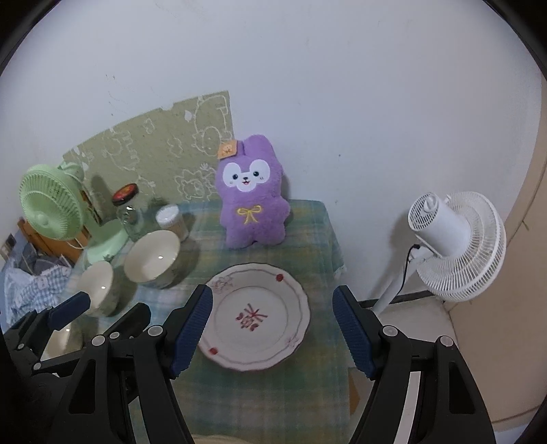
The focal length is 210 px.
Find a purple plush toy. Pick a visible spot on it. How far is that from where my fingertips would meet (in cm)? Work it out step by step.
Where the fingertips would meet: at (274, 292), depth ≈ 12.9 cm
Purple plush toy: at (255, 211), depth ≈ 38.2 cm
Ahead = object depth - fingertip depth = 38.2 - 12.9 = 25.3 cm
Right of the fingertips ≈ -3.2 cm
Down from the fingertips ≈ -7.7 cm
Distance = sqrt(ahead^2 + right^2 + down^2) = sqrt(25.3^2 + (-3.2)^2 + (-7.7)^2) = 26.6 cm
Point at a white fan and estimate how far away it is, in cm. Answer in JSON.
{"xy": [447, 264], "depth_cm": 37.0}
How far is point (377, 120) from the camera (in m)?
0.369
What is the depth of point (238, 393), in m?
0.227
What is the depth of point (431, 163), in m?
0.420
